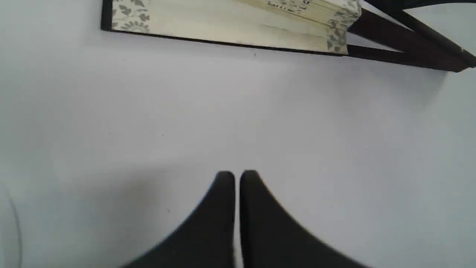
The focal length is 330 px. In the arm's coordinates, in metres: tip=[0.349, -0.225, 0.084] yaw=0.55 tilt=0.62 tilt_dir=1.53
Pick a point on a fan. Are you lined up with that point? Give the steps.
Fan: at (230, 26)
Going straight down, the gripper lands at: (175, 184)
Error right in the image ≈ 0.041 m
Error up in the image ≈ 0.116 m
Image right, in the arm's axes = (cos(yaw), sin(yaw)) = (cos(0.55), sin(0.55)) = (0.853, 0.523)
Image up, in the arm's axes = (-sin(yaw), cos(yaw)) = (-0.523, 0.853)
Move = error right × image right + error up × image up = 0.041 × (0.853, 0.523) + 0.116 × (-0.523, 0.853) = (-0.026, 0.120) m
New position = tip + move = (0.349, -0.225) + (-0.026, 0.120) = (0.323, -0.105) m
Distance to move = √((-0.026)² + 0.120²) = 0.123 m
Lined up (within 0.02 m)? 0.123 ≥ 0.02, so no
